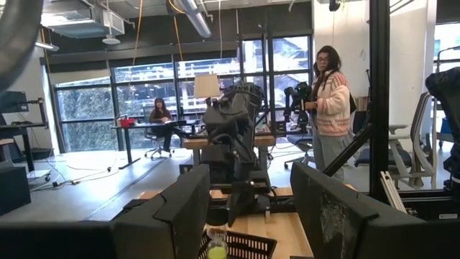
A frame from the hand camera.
In the pointing direction, the distance still to close between the jaws and the black tray located at 248,247 is 10.2 inches.
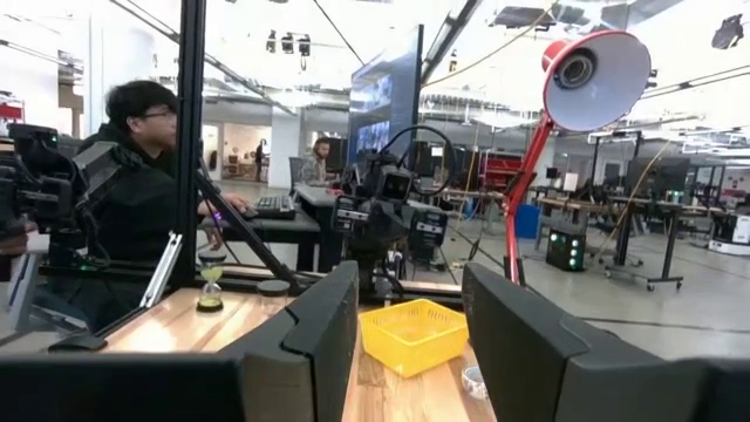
In the pointing direction, the distance still to close between the jaws and the yellow tray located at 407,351 is 12.2 inches.
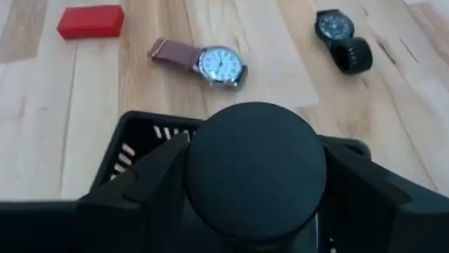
In the pointing direction, the distance still to close between the jaws and the block located at 87,22 is 8.2 inches.
